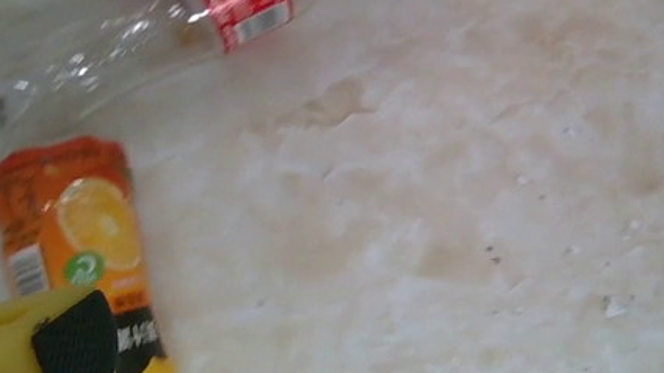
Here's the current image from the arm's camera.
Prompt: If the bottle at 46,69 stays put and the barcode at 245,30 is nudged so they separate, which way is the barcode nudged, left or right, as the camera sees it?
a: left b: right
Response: b

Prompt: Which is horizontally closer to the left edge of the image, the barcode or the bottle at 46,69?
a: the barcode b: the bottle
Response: b

